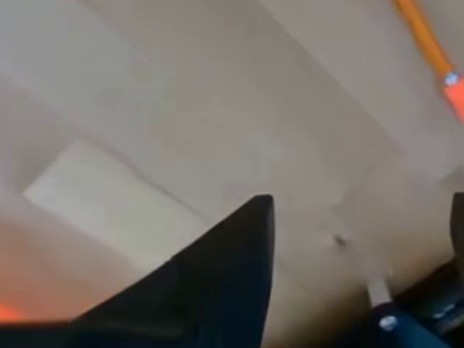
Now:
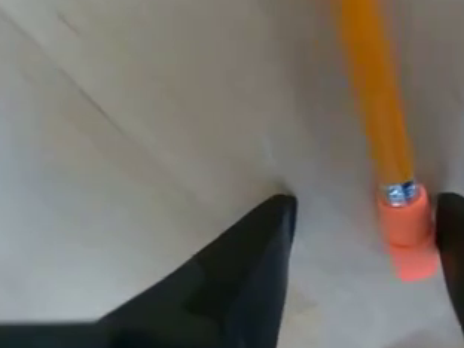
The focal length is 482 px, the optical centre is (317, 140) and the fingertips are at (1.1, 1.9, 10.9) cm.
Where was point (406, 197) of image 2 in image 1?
[456, 79]
